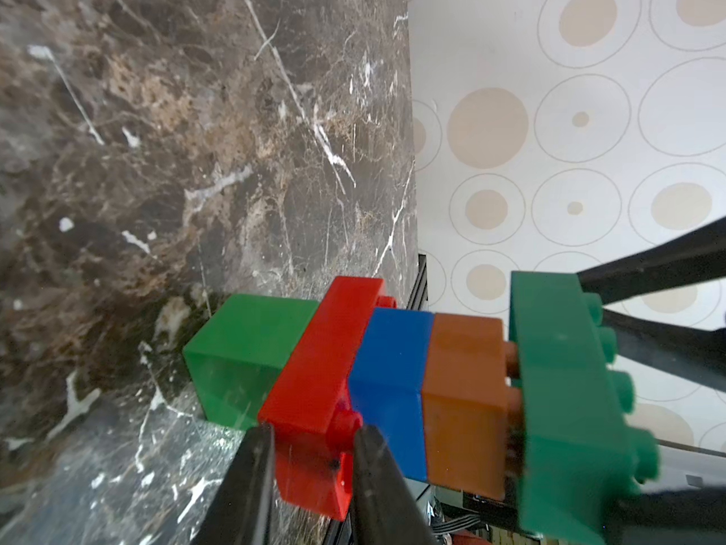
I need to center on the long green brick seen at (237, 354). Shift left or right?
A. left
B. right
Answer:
A. left
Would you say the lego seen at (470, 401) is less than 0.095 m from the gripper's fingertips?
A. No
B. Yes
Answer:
B. Yes
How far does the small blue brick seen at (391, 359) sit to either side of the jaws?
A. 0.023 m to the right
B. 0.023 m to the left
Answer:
A. 0.023 m to the right
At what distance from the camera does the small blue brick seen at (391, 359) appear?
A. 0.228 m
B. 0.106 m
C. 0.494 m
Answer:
B. 0.106 m
